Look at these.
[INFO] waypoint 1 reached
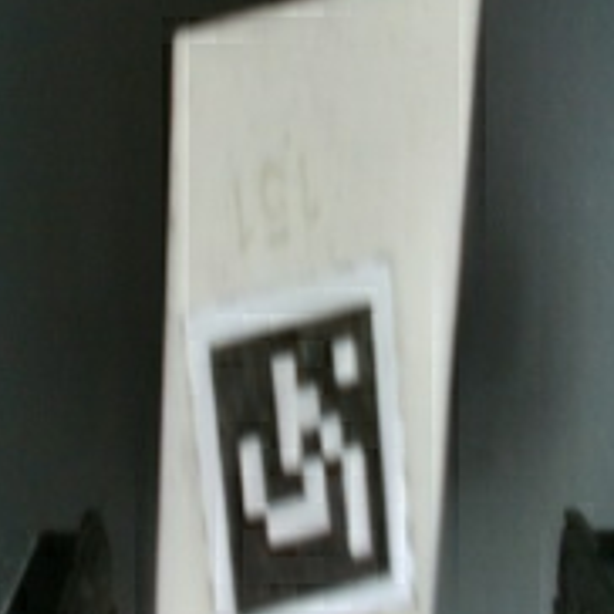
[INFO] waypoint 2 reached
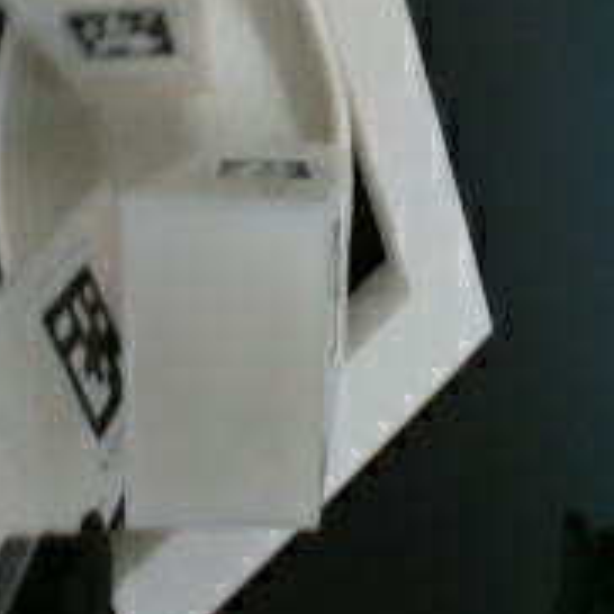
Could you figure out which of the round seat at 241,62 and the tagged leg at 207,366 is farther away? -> round seat
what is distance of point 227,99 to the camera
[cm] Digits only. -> 16.8
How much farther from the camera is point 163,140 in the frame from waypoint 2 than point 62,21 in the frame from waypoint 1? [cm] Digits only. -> 7.6
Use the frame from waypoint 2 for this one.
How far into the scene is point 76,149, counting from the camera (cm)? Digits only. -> 16.5
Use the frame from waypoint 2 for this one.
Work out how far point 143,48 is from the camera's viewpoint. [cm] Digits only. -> 12.1
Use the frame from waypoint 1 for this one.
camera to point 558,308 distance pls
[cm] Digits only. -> 10.4
